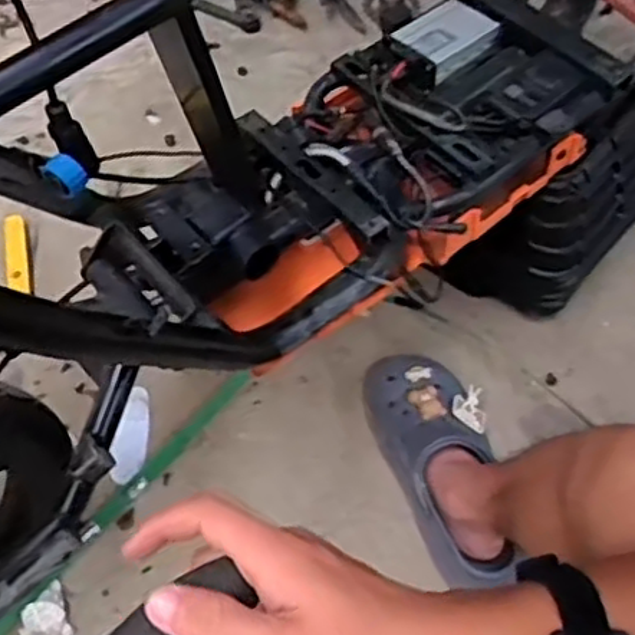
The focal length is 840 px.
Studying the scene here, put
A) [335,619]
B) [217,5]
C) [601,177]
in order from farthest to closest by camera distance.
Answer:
[217,5], [601,177], [335,619]

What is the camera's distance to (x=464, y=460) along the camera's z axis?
836mm

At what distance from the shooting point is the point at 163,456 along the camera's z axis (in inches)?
36.77

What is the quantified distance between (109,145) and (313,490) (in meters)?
0.51

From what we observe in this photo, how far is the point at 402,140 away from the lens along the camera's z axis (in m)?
0.80

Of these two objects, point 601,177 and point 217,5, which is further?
point 217,5

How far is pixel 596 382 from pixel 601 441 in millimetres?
534

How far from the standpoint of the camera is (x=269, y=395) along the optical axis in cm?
96.7

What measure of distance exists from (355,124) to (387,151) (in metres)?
0.05

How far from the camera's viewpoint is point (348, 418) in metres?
0.96

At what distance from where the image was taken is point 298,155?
769mm

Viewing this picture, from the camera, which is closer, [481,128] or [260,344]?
[260,344]

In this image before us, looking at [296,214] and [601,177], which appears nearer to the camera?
[296,214]

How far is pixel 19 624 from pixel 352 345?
45.8 cm

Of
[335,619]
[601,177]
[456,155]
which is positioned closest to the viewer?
[335,619]

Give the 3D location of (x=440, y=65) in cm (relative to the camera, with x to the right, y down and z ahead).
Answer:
(12.4, -25.2, 83.4)

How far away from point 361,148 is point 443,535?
39.7 cm

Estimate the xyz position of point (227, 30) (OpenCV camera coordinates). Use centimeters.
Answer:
(-13.7, -44.1, 129.9)

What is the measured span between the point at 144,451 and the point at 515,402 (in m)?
0.43

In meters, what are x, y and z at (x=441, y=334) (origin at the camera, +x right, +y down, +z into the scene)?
(0.149, 0.020, 0.994)

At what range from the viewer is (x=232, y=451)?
0.95 m

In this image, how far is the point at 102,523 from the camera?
905 millimetres

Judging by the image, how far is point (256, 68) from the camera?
125.6 centimetres
